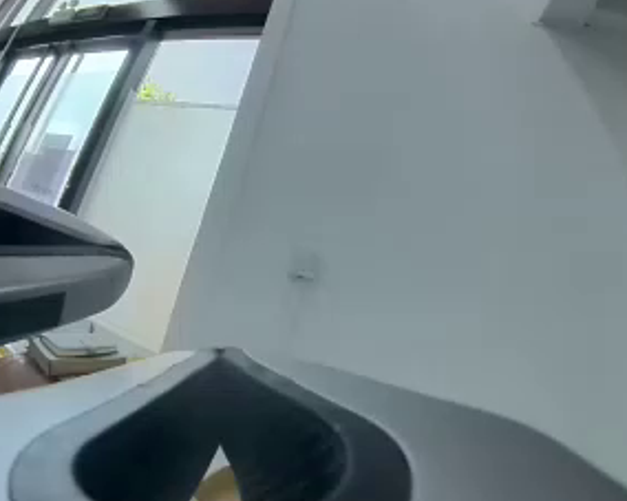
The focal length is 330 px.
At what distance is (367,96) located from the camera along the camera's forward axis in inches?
44.56

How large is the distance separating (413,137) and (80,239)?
112.6cm

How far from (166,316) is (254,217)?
26.20 inches

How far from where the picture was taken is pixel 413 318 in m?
0.994

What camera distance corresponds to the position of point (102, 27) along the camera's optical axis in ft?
5.405

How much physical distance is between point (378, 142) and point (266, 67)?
0.535 m

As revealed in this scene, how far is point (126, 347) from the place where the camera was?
4.258 feet

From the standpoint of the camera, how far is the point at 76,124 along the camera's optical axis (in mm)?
1588

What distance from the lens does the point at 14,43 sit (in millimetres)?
1798

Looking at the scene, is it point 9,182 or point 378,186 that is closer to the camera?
point 378,186

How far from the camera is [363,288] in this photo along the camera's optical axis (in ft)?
3.349

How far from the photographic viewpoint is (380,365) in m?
0.976

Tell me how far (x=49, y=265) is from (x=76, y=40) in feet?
9.008

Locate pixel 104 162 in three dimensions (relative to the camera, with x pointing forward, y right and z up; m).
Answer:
(1.565, -1.152, 0.467)

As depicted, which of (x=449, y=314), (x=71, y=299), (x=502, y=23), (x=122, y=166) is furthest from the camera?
(x=122, y=166)

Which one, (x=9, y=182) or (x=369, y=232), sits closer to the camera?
(x=369, y=232)

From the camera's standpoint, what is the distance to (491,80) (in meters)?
1.107

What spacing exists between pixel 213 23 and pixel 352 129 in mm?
1201

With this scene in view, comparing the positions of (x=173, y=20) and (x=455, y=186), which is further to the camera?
(x=173, y=20)

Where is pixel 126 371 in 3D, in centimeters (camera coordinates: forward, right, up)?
(9.1, -5.4, -3.9)

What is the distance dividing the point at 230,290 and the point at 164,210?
0.684 meters

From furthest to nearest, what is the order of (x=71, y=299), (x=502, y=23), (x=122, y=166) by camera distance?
(x=122, y=166) > (x=502, y=23) > (x=71, y=299)

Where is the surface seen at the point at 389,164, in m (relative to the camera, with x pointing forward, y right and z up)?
(1.082, 0.255, 0.273)
